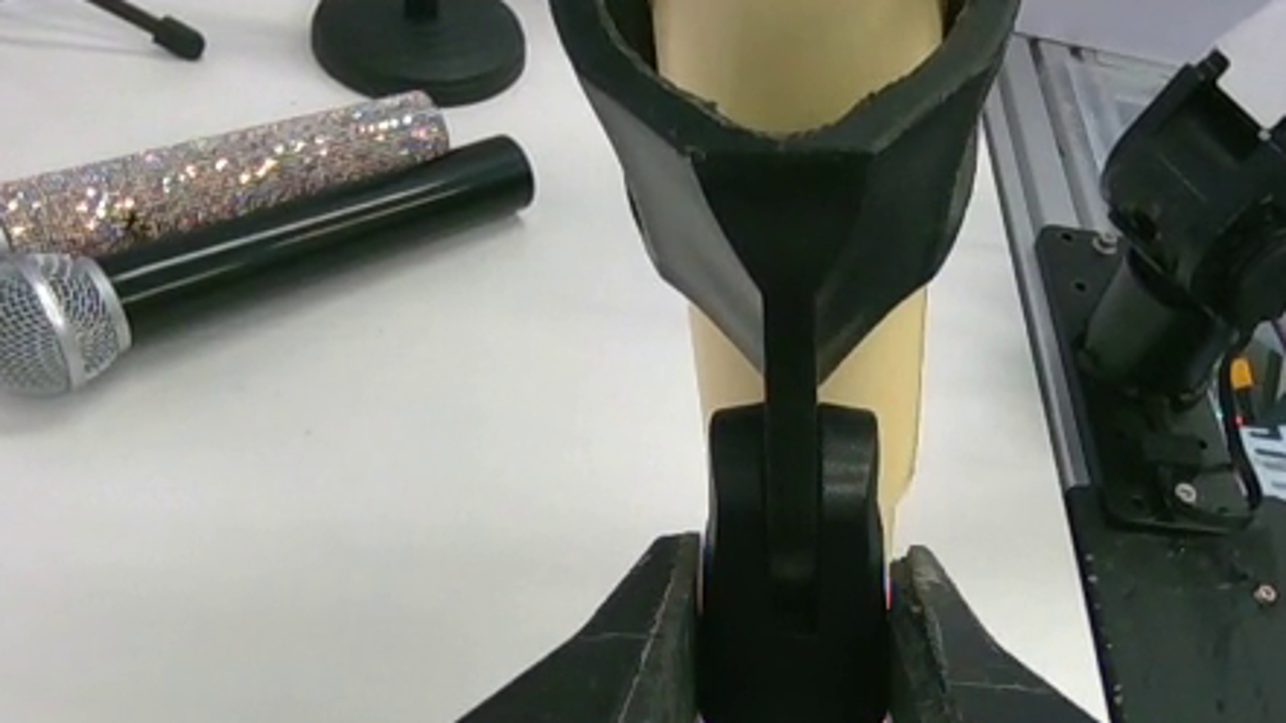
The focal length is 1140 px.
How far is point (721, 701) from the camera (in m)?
0.126
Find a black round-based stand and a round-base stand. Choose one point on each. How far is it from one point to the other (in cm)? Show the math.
Black round-based stand: pixel (392, 33), depth ≈ 58.6 cm
Round-base stand: pixel (462, 56), depth ≈ 58.8 cm
Difference in the image plane ≈ 3.8 cm
Depth difference = 58.8 - 58.6 = 0.2 cm
Straight-line distance = sqrt(difference in the image plane^2 + depth difference^2) = sqrt(3.8^2 + 0.2^2) = 3.8 cm
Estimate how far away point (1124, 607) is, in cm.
46.2
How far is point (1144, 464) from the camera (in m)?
0.507
